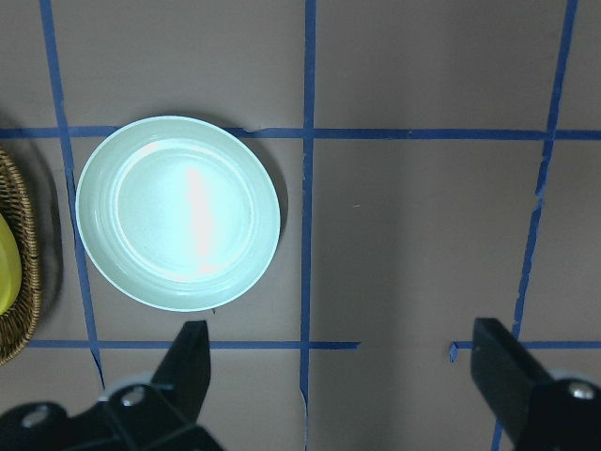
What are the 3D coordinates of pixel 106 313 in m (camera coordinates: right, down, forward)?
(-0.223, 0.099, 0.486)

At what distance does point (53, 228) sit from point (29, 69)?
15.6cm

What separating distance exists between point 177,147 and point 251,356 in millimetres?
248

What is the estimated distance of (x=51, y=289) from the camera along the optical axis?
47.7 centimetres

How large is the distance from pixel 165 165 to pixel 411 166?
0.803 feet

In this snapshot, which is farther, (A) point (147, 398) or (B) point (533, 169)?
(B) point (533, 169)

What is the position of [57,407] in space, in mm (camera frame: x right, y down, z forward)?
(-56, 41, 98)

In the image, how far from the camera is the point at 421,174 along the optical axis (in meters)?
0.445

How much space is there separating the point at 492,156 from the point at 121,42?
1.221ft

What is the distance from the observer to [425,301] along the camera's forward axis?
48.6 cm

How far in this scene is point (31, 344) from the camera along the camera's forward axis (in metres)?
0.496

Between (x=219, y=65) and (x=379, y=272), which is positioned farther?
(x=379, y=272)

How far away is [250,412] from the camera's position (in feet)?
1.729

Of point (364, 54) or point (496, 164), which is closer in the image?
point (364, 54)

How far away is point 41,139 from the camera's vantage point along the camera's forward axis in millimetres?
429

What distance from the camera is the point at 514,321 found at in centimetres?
49.5

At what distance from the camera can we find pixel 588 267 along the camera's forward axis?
478 millimetres

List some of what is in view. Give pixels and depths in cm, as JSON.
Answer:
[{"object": "plate", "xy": [177, 211], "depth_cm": 44.7}]
